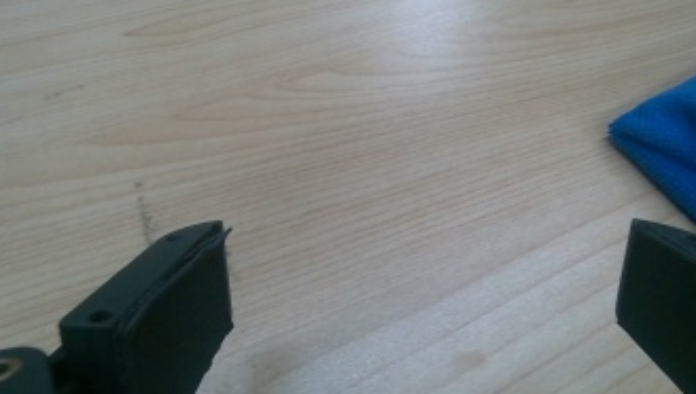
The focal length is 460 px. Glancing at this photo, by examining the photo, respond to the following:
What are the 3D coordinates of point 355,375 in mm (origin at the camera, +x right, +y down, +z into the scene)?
(2, 49, 124)

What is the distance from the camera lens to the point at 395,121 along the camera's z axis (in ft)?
0.577

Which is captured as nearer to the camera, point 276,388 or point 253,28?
point 276,388

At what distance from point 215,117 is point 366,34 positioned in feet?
0.250

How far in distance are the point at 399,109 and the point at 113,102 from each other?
10.8 centimetres

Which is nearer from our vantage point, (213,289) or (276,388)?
(213,289)

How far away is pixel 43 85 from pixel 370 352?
0.527ft

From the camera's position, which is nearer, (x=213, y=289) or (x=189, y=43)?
(x=213, y=289)

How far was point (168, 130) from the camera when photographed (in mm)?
172

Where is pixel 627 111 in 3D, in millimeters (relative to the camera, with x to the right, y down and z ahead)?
(113, -35, 181)

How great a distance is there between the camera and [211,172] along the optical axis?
162 millimetres

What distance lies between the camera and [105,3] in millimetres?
214

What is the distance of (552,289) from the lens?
0.138m

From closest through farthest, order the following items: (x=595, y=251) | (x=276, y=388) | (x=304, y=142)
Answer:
(x=276, y=388) < (x=595, y=251) < (x=304, y=142)

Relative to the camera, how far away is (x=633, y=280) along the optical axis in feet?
0.283

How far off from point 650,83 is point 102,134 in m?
0.219

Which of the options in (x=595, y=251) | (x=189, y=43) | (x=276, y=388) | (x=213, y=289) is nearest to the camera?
(x=213, y=289)

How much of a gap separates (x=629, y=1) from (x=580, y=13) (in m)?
0.031

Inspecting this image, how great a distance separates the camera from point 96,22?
20.7cm

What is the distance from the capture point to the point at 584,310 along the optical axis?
0.134 m

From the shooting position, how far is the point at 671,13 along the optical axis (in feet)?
0.714

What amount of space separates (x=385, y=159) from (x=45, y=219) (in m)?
0.112

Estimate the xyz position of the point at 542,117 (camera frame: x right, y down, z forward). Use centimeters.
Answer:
(7.7, -3.1, 17.8)
